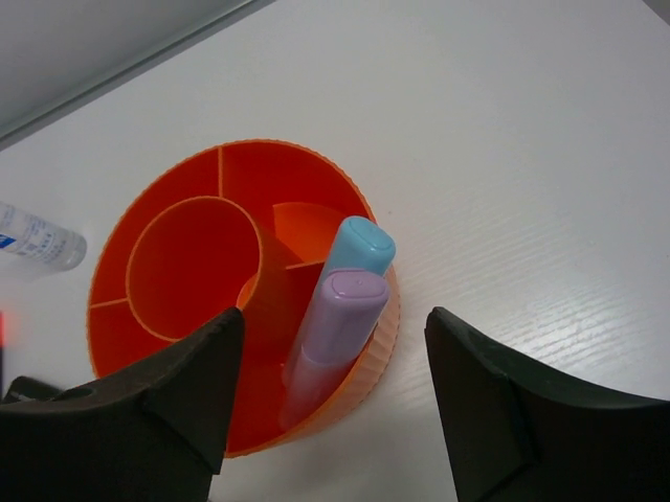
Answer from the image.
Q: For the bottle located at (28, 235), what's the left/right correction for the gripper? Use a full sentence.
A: Relative to the jaws, the side-to-side position of the bottle located at (28, 235) is 21.9 cm to the left.
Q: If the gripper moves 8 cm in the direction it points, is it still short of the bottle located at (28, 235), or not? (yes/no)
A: yes
